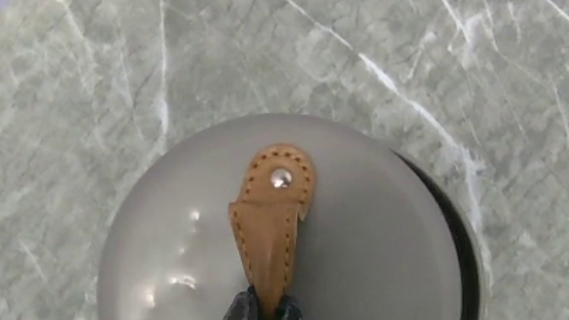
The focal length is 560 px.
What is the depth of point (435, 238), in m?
0.157
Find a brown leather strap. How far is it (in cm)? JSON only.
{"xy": [271, 206], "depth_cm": 14.2}
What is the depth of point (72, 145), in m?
0.338
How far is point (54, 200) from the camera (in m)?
0.336
